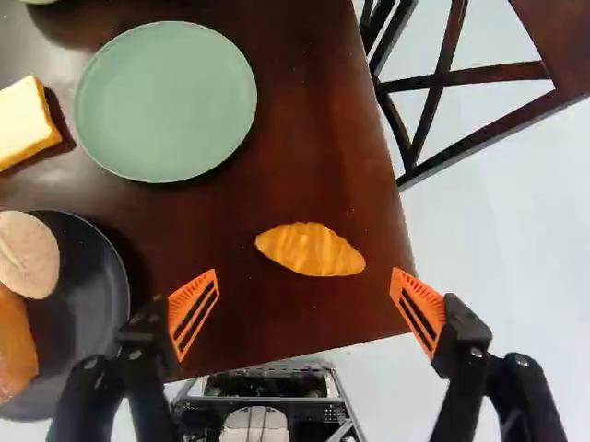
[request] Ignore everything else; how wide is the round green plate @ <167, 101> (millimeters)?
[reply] 259 millimeters.
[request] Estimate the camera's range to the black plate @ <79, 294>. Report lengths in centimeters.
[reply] 27.3 centimeters.
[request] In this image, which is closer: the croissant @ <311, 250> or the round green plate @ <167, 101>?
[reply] The croissant.
